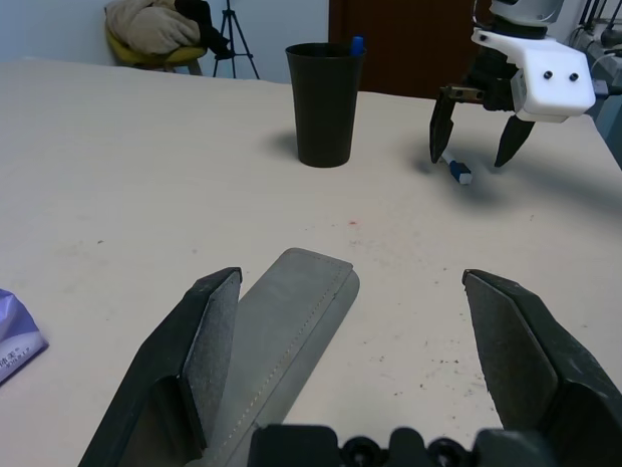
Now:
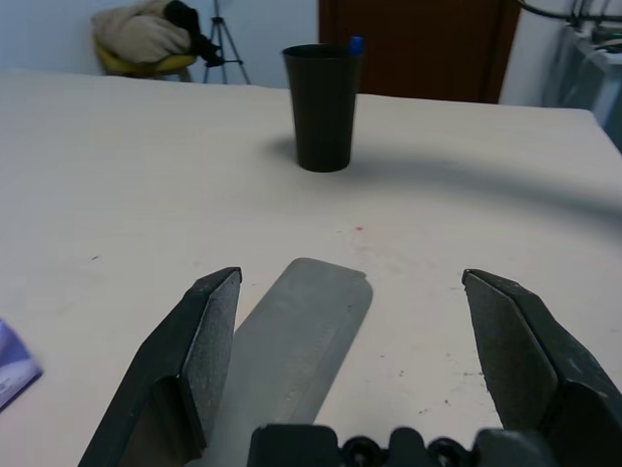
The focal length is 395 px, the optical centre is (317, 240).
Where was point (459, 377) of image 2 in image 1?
[437, 363]
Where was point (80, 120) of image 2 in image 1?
[90, 109]
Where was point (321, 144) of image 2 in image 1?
[321, 140]
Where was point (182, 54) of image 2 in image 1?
[191, 46]
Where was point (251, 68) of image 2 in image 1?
[259, 63]
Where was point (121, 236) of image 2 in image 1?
[125, 223]
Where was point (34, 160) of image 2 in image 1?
[44, 147]
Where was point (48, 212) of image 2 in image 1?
[57, 198]
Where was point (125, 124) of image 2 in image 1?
[133, 114]
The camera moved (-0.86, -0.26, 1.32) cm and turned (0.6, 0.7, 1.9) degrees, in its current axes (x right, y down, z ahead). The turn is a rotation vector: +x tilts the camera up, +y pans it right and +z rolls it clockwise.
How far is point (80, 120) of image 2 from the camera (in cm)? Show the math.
Match in image 1: (90, 109)
Lens distortion: small
Without the rotation = (90, 109) rotated by (-0.6, -0.7, -1.9) degrees = (80, 120)
Parallax in x = 80 − 80 = 0 px, too small to triangulate
Estimated depth ≈ 58.8 cm
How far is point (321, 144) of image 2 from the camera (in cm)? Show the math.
Match in image 1: (321, 140)
Lens distortion: small
Without the rotation = (321, 140) rotated by (-0.6, -0.7, -1.9) degrees = (313, 144)
Parallax in x = 313 − 321 = -8 px, too small to triangulate
Estimated depth ≈ 39.4 cm
